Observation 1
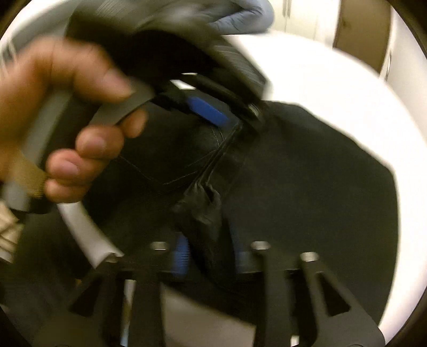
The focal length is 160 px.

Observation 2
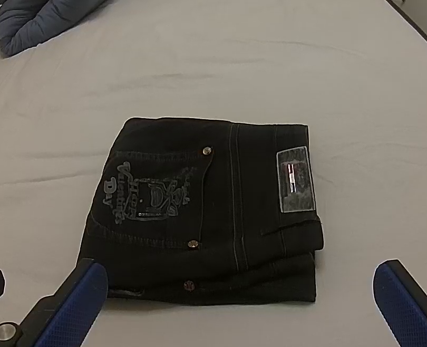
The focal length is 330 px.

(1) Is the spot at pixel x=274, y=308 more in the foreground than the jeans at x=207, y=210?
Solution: Yes.
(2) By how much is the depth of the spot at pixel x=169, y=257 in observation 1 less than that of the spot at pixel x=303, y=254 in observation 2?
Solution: 9.4 inches.
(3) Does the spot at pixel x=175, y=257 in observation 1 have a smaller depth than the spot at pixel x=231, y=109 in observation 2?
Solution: Yes.
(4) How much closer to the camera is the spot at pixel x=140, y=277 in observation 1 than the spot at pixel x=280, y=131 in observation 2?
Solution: 13.9 inches.
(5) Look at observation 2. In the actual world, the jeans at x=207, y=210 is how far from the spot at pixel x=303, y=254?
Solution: 4.3 inches.
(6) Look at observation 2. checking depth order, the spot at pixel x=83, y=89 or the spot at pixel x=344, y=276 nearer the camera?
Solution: The spot at pixel x=344, y=276.
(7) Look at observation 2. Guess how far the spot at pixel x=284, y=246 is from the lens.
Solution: 12.2 inches.
